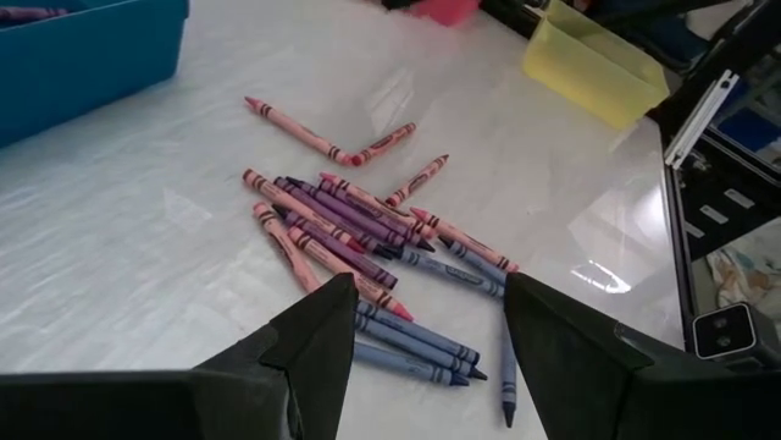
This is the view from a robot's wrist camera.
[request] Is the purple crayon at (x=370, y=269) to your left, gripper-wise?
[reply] Yes.
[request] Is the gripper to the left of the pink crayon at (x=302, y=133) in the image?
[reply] No.
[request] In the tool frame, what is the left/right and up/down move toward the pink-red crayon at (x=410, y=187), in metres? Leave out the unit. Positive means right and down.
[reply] [0.002, 0.022]
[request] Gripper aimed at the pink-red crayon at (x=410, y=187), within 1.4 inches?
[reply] Yes.
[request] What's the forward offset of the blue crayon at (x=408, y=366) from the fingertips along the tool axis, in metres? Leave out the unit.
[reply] 0.083
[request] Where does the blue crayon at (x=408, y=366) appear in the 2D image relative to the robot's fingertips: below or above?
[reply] Below.
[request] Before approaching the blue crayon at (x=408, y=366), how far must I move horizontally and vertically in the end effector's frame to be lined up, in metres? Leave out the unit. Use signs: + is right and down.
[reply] [-0.002, 0.093]
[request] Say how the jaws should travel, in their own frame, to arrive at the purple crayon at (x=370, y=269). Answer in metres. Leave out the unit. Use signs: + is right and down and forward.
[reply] [-0.025, 0.053, 0.123]
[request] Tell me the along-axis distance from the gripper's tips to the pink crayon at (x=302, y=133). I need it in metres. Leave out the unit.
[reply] 0.209
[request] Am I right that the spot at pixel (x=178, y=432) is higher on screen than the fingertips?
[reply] No.
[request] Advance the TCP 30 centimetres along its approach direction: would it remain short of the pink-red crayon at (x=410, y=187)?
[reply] No.
